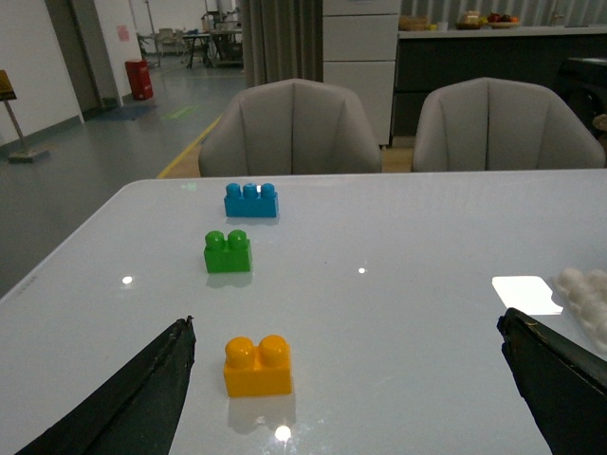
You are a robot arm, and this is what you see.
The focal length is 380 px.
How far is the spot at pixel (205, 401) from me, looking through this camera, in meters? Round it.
Depth: 0.37 m.
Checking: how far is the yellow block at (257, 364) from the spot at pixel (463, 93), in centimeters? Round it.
That's roughly 94 cm.
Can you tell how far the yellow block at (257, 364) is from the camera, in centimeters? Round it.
36 cm from the camera.
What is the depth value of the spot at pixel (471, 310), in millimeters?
The camera is 470 mm from the spot at pixel (471, 310).
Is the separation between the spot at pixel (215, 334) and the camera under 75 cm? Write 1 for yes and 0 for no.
1
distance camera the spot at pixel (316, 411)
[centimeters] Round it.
The camera is 36 cm from the spot at pixel (316, 411).
